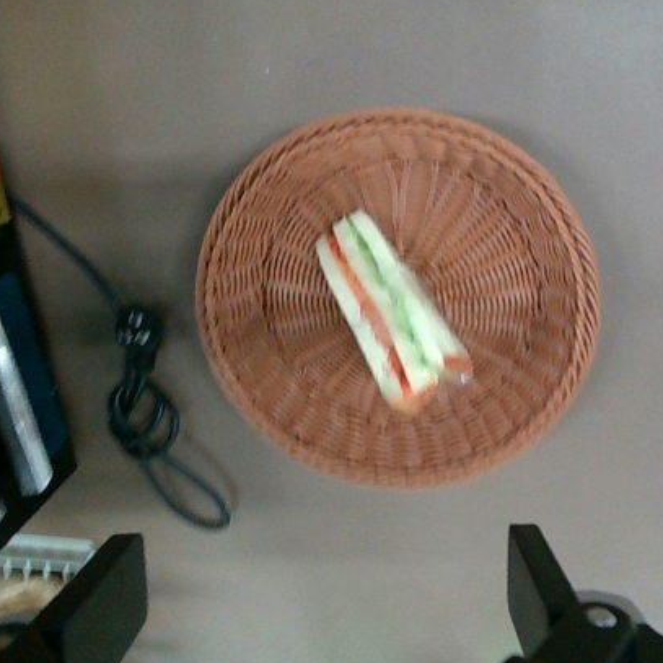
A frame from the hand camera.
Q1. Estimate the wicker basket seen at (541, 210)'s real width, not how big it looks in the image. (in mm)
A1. 295 mm

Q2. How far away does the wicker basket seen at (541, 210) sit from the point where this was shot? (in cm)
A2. 44.2 cm

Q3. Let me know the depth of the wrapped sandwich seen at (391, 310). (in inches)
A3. 16.5 in

